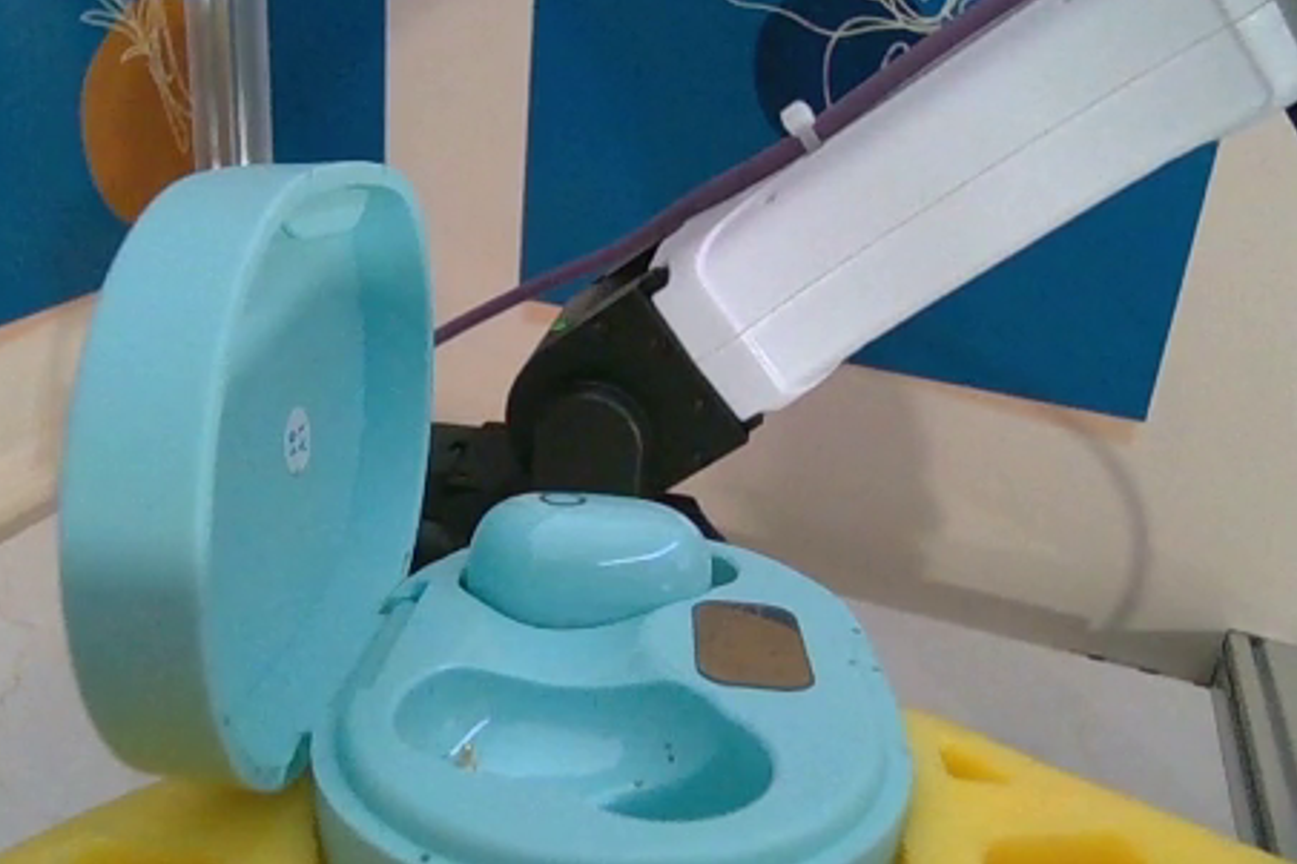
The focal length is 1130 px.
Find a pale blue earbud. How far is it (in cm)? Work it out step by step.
Location: (555, 558)
Endpoints: (469, 561), (710, 561)
Apparent size = 710 − 469 = 241 px
Actual size ≈ 2.0 cm
Depth = focal length × actual size / apparent size = 1130 × 2.0 / 241 = 9.4 cm
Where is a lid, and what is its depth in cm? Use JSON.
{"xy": [248, 420], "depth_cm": 8.5}
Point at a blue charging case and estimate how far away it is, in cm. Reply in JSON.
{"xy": [601, 744], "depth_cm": 8.0}
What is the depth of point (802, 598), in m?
0.09
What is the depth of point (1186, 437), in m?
0.67
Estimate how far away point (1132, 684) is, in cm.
64.2
